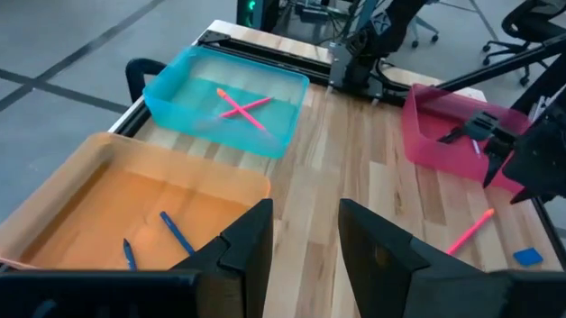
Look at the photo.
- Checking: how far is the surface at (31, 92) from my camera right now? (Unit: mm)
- 1787 mm
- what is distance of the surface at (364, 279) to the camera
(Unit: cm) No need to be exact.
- 8 cm
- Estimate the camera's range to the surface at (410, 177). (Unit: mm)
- 534 mm
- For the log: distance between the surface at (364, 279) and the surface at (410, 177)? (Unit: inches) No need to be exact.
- 20 in
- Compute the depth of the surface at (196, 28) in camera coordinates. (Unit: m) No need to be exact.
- 2.62 m
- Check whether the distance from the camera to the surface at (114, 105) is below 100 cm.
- Nope
